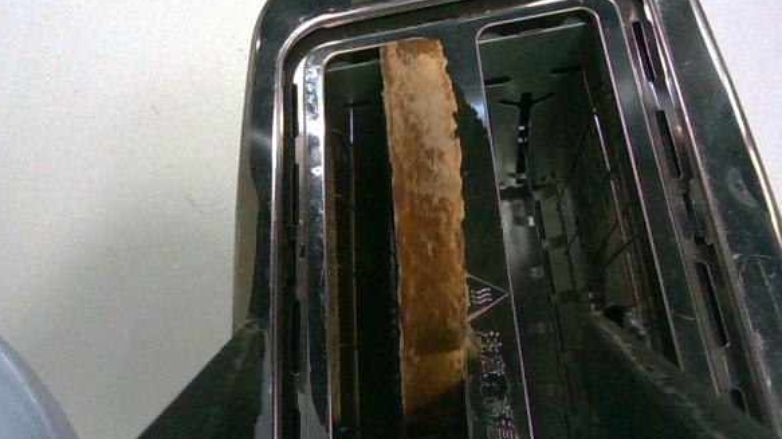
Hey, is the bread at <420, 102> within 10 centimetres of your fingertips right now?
Yes

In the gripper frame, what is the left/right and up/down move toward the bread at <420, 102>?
Right 0.9 centimetres and up 2.3 centimetres

